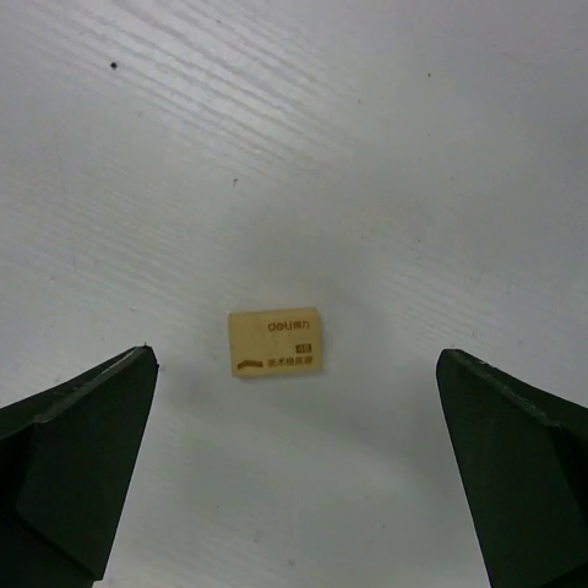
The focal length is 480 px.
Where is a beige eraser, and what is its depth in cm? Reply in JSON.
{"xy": [271, 342], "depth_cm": 17.0}
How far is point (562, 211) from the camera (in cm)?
18.2
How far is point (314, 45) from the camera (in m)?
0.171
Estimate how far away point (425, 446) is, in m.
0.188
